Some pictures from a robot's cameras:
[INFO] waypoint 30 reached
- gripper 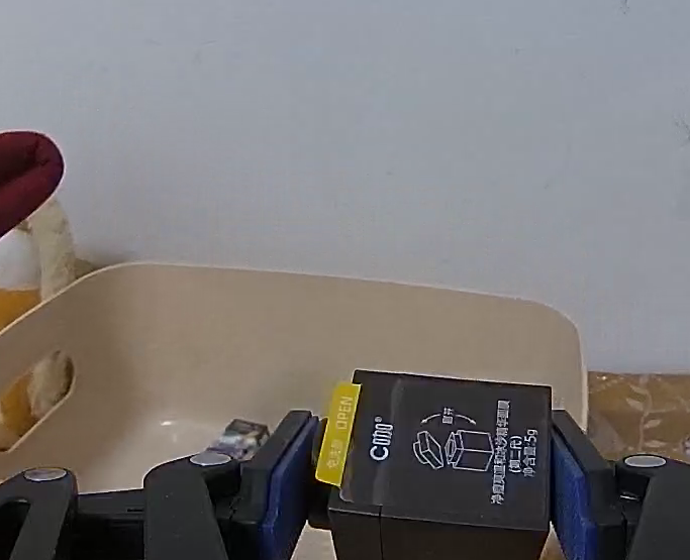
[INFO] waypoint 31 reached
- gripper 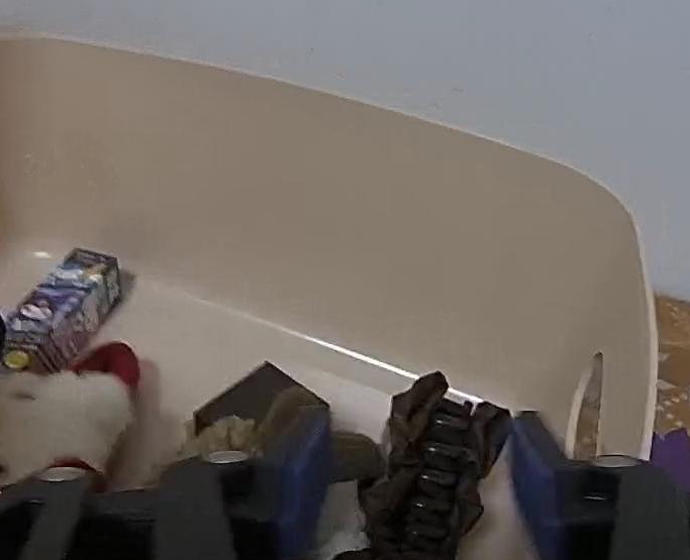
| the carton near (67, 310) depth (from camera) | 12.3 inches |
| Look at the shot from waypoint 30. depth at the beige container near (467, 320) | 15.8 inches |
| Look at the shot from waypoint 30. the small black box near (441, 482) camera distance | 4.6 inches |
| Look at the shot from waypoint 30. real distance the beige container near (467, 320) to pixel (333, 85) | 7.5 inches |
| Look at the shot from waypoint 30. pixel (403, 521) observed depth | 4.5 inches |
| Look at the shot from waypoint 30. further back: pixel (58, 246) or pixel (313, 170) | Pixel (313, 170) |
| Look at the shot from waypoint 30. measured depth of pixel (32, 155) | 10.6 inches |
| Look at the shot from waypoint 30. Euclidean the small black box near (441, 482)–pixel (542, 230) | 15.9 inches |
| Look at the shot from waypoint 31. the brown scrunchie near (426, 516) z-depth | 9.2 inches |
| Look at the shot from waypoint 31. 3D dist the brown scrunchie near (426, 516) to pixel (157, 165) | 7.7 inches |
